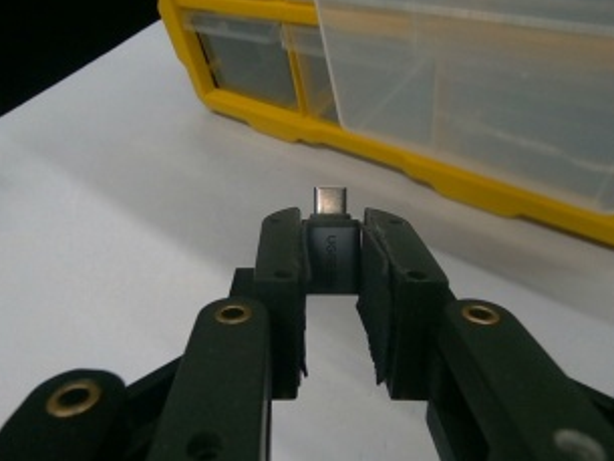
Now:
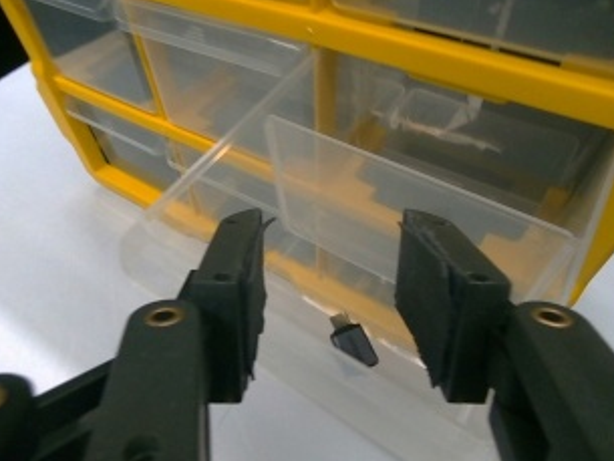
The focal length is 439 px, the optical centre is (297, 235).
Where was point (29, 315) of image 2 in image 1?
[149, 212]
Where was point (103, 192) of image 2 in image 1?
[211, 117]
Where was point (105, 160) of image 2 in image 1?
[215, 84]
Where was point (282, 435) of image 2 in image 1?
hidden
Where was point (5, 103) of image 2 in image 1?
[121, 62]
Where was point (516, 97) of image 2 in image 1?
out of view
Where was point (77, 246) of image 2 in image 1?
[190, 159]
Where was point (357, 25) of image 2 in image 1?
out of view
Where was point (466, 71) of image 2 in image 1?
out of view
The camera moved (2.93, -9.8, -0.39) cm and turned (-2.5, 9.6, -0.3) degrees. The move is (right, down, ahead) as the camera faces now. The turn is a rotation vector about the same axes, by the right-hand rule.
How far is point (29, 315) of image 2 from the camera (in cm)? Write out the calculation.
In image 1: (149, 212)
Lens distortion: small
Without the rotation = (149, 212) rotated by (2.5, -9.6, 0.3) degrees = (61, 189)
Parallax in y = 189 - 315 = -126 px
Pixels from centre = 189 - 235 = -46 px
Depth = (focal length · move down - pixels from centre · move ahead) / parallax = (439 · (-9.8) - (-46) · (-0.39)) / (-126) = (-4302.2 - 17.94) / (-126) = -4320.14 / (-126) = 34.3 cm
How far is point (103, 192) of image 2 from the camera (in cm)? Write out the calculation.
In image 1: (211, 117)
Lens distortion: small
Without the rotation = (211, 117) rotated by (2.5, -9.6, 0.3) degrees = (130, 89)
Parallax in y = 89 - 192 = -103 px
Pixels from centre = 89 - 235 = -146 px
Depth = (focal length · move down - pixels from centre · move ahead) / parallax = (439 · (-9.8) - (-146) · (-0.39)) / (-103) = (-4302.2 - 56.94) / (-103) = -4359.14 / (-103) = 42.3 cm
